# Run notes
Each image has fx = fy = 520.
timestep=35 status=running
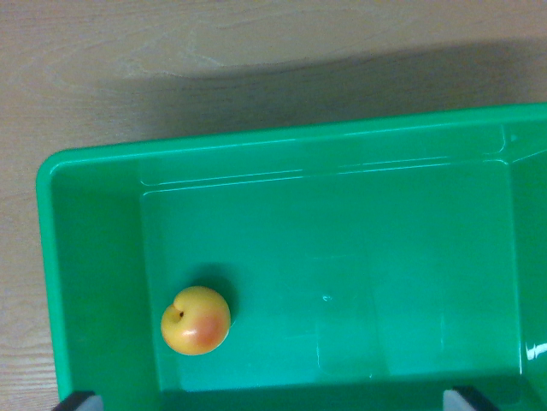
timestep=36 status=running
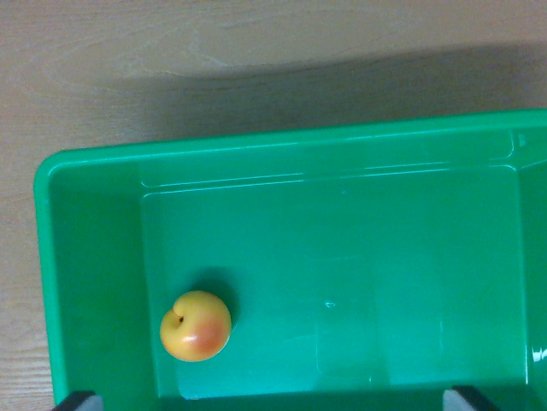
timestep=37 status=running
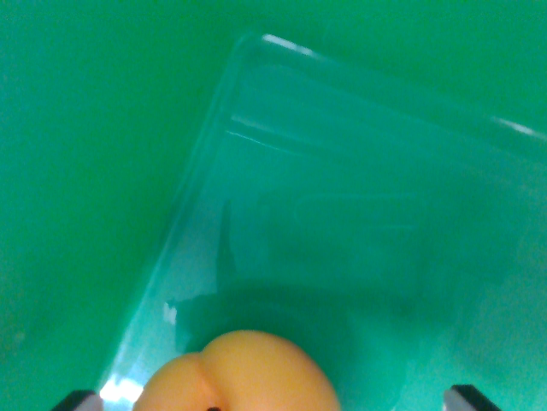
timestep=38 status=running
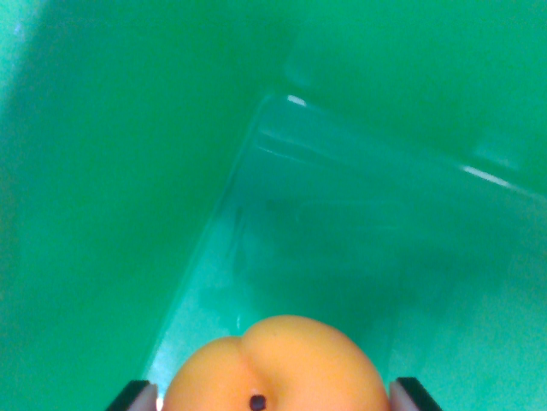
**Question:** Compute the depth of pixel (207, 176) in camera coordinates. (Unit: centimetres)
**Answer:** 20.1

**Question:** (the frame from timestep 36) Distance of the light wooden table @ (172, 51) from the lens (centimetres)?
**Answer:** 48.3

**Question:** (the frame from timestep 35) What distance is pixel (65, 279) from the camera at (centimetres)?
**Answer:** 38.8

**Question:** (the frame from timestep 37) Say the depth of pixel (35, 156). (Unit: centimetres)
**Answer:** 11.1

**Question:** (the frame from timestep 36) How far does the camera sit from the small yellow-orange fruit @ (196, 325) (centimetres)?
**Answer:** 44.0

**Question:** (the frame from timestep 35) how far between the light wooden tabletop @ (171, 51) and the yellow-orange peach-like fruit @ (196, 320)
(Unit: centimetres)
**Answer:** 24.9

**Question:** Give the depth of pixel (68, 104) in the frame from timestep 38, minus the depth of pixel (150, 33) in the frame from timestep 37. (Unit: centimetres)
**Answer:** -2.1

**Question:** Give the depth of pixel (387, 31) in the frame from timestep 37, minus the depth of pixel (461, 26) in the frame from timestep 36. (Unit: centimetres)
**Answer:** -30.1

